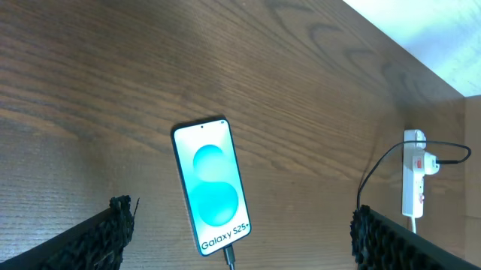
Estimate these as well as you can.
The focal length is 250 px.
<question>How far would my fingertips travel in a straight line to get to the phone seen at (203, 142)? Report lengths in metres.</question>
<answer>0.205 m.</answer>
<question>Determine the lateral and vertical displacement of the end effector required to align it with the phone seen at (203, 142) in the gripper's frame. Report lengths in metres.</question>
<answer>Left 0.047 m, down 0.064 m.</answer>
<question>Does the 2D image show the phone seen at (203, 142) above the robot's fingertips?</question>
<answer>Yes.</answer>
